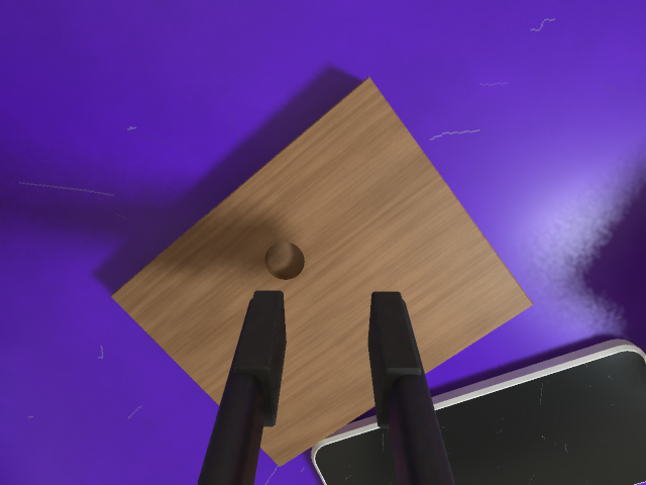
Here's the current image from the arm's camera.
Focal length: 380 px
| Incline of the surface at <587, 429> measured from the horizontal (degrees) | 0 |
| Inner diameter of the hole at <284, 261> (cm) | 1.6 |
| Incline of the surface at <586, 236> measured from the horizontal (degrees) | 0 |
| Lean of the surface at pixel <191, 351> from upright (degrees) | 90 |
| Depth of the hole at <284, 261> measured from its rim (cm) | 0.5 |
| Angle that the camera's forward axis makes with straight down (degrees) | 15 |
